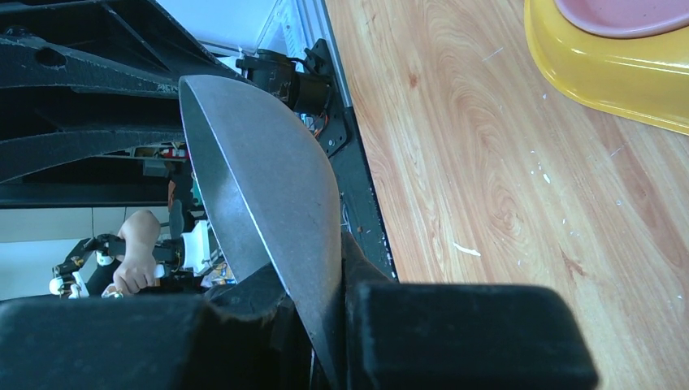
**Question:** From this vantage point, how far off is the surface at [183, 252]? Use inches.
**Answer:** 45.4 in

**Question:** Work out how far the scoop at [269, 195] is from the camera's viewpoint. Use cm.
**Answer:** 9.3 cm

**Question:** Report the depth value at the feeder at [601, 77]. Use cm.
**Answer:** 24.0 cm

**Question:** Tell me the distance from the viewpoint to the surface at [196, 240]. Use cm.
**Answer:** 112.7 cm

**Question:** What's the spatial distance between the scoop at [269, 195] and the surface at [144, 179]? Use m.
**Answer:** 4.403 m

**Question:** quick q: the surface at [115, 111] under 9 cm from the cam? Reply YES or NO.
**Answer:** NO

